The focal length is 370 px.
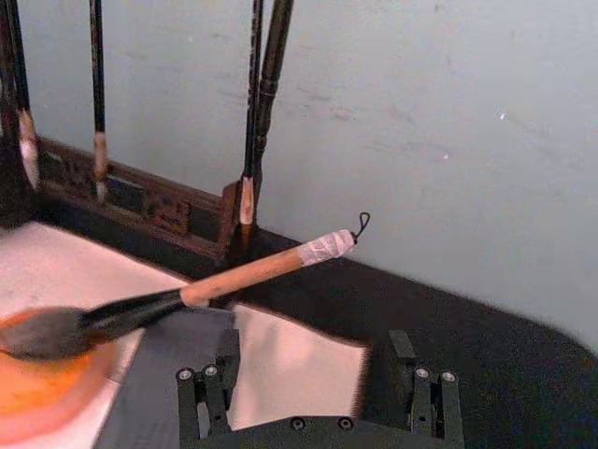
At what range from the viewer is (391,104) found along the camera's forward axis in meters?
0.389

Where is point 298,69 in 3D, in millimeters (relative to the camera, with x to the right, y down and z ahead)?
(2, -171, 404)

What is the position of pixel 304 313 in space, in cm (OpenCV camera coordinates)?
(0.7, 8.7, 36.1)

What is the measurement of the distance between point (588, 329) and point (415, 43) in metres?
0.375

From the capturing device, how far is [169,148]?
1.635ft

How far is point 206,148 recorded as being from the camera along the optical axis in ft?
1.575

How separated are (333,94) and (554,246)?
0.959ft

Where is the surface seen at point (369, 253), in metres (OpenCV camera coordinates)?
(0.092, 0.036, 0.467)

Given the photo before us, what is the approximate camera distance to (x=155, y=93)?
1.548ft

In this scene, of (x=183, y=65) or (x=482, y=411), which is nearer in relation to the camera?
(x=482, y=411)

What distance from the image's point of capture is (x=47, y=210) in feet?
1.362

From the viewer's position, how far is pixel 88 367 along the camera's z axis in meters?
0.249

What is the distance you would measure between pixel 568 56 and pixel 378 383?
1.096ft

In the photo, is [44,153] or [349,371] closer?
[349,371]

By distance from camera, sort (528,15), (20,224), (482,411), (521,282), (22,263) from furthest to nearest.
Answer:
(521,282), (20,224), (22,263), (528,15), (482,411)

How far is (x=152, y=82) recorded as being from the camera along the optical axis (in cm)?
46.7

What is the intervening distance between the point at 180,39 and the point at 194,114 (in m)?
0.086

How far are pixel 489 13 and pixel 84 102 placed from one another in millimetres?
508

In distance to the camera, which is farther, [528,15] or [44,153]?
[44,153]

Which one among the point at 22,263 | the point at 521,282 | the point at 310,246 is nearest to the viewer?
the point at 310,246

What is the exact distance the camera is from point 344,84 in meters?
0.395

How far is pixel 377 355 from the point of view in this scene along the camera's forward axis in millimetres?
332

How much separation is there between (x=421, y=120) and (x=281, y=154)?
0.542ft
